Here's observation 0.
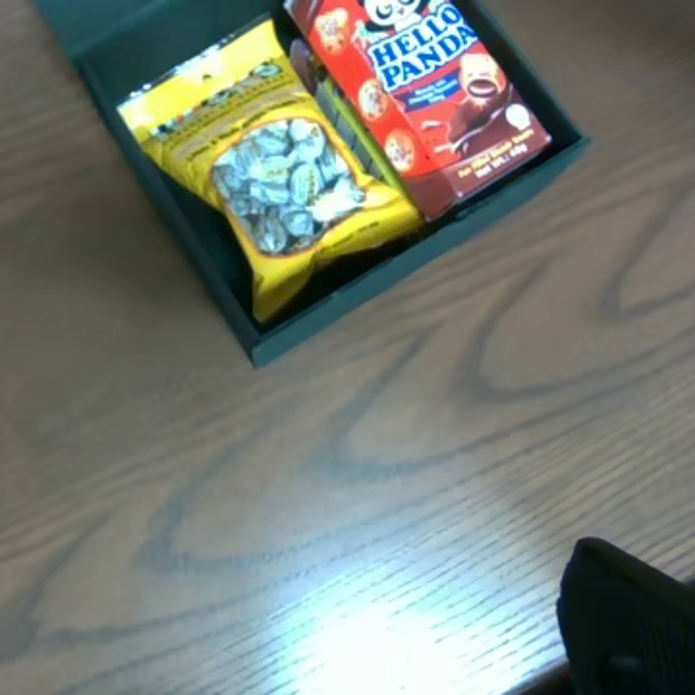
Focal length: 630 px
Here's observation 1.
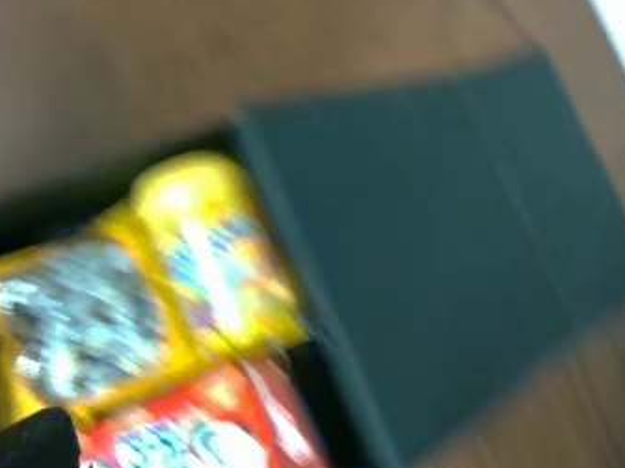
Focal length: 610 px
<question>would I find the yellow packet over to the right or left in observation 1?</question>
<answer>left</answer>
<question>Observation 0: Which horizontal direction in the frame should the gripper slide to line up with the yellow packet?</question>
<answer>left</answer>
